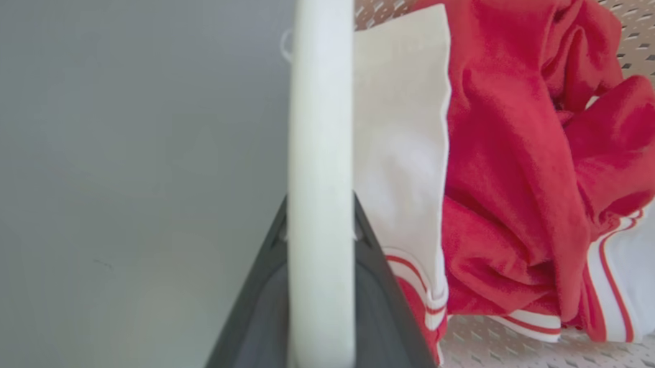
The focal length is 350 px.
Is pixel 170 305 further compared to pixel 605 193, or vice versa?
pixel 170 305

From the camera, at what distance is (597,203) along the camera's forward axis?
133mm

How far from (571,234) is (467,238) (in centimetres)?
3.4

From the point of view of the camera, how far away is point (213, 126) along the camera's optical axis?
0.229 m

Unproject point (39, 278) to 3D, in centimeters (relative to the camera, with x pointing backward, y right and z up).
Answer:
(-20.6, -18.0, -5.9)

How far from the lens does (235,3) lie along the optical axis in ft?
0.746

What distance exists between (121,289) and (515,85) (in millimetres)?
243

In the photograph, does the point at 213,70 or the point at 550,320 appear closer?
the point at 550,320

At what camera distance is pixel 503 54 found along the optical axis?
0.430 feet

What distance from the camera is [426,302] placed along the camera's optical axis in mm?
123

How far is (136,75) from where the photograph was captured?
0.215 metres

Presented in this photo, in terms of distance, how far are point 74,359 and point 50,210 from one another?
0.320ft

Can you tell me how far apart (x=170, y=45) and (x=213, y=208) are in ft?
0.362

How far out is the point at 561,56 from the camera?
0.149 metres

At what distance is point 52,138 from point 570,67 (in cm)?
28.0

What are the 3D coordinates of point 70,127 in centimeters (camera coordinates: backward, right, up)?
(-20.6, -15.9, 3.5)

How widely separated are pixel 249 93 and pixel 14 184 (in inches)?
6.16

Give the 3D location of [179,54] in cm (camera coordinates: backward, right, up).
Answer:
(-22.2, -9.6, 8.4)

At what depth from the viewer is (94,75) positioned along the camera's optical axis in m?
0.208

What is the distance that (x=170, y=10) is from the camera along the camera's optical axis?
0.218 m

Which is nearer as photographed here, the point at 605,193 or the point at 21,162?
the point at 605,193
